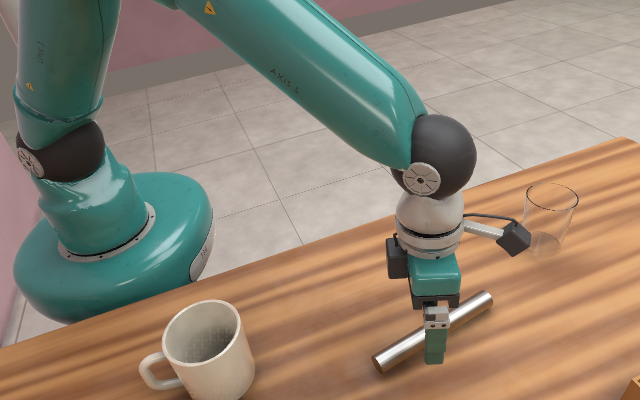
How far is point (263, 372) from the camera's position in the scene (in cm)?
54.6

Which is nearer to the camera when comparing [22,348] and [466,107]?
[22,348]

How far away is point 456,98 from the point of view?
293.2 cm

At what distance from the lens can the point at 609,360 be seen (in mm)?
505

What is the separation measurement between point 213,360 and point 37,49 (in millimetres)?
399

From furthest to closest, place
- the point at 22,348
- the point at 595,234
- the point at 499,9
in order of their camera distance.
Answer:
the point at 499,9, the point at 595,234, the point at 22,348

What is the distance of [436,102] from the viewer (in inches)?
114.96

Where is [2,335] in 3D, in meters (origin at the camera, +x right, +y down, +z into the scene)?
(-1.258, 0.537, 1.706)

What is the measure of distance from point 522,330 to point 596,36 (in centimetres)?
390.0

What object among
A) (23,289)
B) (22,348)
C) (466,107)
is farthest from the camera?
(466,107)

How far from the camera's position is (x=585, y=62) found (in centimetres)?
315.2

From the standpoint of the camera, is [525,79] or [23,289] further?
[525,79]

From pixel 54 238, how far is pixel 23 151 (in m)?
0.22

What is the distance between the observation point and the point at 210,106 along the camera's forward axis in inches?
130.74

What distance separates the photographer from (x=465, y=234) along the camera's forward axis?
0.70 metres

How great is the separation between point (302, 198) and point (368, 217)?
0.38m

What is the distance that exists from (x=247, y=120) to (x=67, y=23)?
8.622ft

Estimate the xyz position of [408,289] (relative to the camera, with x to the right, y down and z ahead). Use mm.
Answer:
(128, 130, 625)

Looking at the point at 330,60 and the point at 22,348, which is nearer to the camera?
the point at 330,60

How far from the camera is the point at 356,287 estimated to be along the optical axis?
639 millimetres

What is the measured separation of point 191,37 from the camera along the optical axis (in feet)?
14.46

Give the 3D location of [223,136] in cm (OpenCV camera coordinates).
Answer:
(-64.7, -42.6, 289.0)

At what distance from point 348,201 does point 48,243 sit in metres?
1.51
